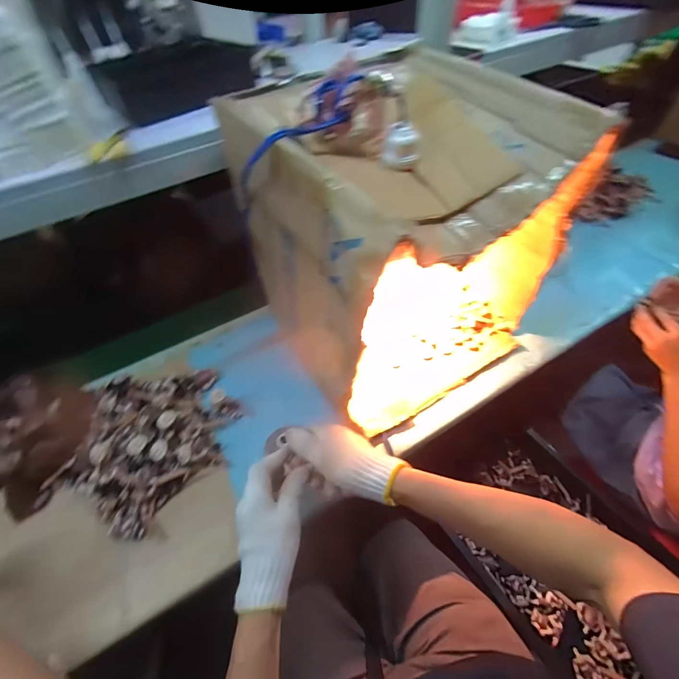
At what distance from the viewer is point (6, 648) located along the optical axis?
369 millimetres

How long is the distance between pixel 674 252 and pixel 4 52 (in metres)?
1.326

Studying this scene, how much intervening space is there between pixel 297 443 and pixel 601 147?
50.0 centimetres

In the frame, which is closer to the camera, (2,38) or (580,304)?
(2,38)

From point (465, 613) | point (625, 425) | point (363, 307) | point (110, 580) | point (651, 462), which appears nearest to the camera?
point (363, 307)

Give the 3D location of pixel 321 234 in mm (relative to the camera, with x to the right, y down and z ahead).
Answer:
(-20, -116, 365)

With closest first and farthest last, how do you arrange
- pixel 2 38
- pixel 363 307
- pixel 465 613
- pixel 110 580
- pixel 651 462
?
pixel 363 307, pixel 2 38, pixel 110 580, pixel 465 613, pixel 651 462

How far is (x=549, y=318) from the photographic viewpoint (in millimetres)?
762

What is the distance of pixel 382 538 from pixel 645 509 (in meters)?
0.540

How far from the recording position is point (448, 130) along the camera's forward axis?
0.467 meters

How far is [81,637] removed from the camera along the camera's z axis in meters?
0.430

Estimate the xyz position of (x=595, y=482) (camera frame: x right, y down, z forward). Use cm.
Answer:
(57.0, 31.9, 73.5)

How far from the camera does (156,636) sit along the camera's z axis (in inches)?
20.80

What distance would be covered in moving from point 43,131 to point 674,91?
1.566 m

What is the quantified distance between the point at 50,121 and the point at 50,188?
8.8cm

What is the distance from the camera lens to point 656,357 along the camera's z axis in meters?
0.540

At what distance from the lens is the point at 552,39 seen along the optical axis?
0.679 metres

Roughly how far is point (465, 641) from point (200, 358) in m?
0.654

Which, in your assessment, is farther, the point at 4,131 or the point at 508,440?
the point at 508,440

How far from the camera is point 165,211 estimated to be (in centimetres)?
83.1

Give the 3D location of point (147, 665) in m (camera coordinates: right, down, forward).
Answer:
(-0.297, 0.505, 0.511)

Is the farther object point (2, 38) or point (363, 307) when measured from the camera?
point (2, 38)

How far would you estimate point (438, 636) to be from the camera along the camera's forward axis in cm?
49.6
